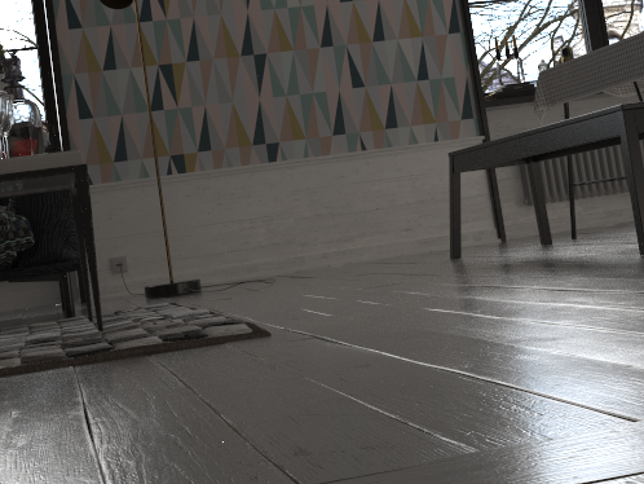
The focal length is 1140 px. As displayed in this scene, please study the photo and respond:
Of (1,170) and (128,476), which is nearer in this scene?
(128,476)

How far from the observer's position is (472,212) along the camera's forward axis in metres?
6.44

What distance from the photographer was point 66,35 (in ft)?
19.5

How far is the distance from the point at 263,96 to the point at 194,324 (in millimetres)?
3577

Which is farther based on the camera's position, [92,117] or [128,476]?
[92,117]

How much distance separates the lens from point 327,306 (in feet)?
10.3

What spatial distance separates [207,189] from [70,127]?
80cm

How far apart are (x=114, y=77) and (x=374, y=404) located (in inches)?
192

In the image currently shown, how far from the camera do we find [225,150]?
6119 mm

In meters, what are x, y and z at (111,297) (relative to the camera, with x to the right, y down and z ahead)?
(-1.09, 0.28, 5.93)

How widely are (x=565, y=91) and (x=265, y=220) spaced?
183 centimetres

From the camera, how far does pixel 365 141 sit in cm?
630

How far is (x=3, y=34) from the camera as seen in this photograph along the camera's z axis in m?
35.7

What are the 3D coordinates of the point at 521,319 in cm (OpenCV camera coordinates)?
(36, 14, 212)

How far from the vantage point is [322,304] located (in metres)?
3.22

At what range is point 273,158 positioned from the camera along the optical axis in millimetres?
6181

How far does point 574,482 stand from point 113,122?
5.32 m

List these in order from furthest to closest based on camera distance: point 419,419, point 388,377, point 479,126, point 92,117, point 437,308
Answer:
point 479,126 > point 92,117 > point 437,308 > point 388,377 > point 419,419

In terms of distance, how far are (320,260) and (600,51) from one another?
207 centimetres

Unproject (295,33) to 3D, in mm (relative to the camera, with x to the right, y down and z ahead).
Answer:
(-144, -1148, 6225)

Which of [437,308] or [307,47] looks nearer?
[437,308]

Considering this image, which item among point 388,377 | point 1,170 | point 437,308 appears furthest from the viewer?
point 1,170

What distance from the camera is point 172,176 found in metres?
6.02
